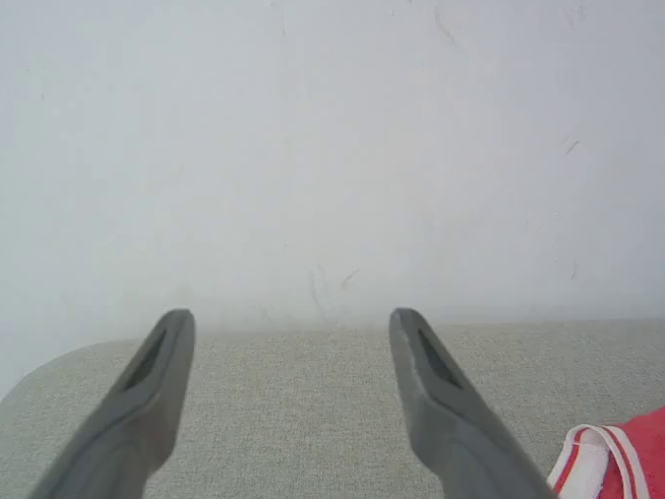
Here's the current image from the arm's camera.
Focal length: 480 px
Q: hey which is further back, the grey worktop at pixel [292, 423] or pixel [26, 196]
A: Pixel [26, 196].
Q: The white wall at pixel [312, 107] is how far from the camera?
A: Looks like 41.6 centimetres.
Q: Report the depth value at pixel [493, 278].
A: 50.6 centimetres, roughly.
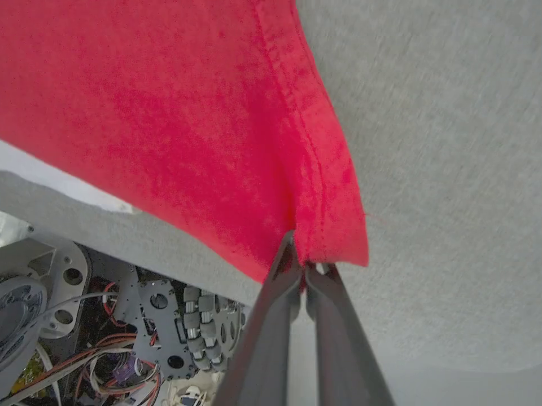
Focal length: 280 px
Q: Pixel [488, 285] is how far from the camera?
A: Looks like 15.3 centimetres.
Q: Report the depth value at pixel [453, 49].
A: 12.7 centimetres, roughly.
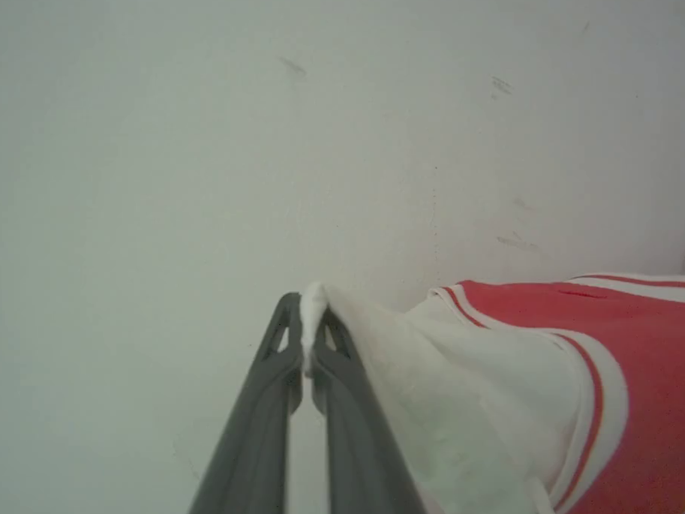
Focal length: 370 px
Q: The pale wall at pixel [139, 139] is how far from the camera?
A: Looks like 18.1 centimetres.
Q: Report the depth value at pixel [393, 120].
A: 20.7 centimetres, roughly.
